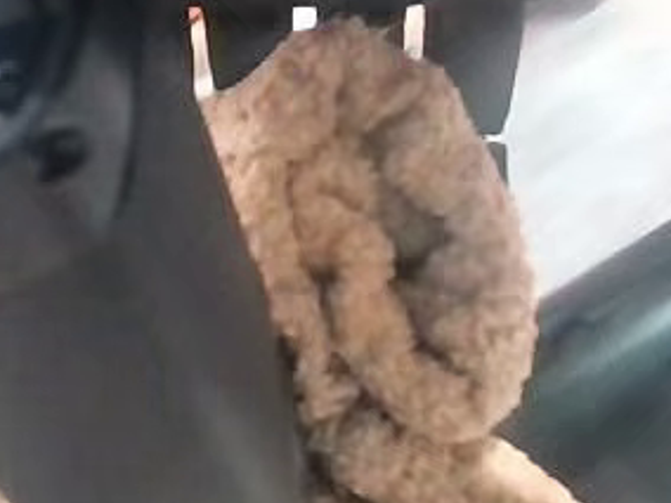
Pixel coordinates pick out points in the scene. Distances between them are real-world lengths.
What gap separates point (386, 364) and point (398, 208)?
0.019 meters

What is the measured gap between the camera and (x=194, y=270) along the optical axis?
0.063m

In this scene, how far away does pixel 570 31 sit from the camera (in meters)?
0.258

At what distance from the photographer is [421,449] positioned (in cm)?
9.1

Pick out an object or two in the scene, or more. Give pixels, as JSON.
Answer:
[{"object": "cloth", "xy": [388, 253]}]

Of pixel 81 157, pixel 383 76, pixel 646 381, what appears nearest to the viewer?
pixel 81 157

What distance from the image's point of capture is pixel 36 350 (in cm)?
5.9

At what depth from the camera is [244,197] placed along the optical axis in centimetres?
8.5

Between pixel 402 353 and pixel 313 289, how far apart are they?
0.043 feet

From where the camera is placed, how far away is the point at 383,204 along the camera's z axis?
0.087 metres

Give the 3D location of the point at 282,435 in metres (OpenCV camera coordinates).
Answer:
(-0.006, 0.021, 0.082)

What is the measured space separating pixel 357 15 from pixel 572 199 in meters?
0.139

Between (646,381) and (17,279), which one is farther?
(646,381)

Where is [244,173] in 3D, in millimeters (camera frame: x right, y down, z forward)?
(-11, -9, 85)

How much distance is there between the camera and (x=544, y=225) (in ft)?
0.668

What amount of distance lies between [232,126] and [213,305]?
0.030m

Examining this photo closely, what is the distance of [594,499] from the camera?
0.455 feet

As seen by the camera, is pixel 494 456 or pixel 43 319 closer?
pixel 43 319
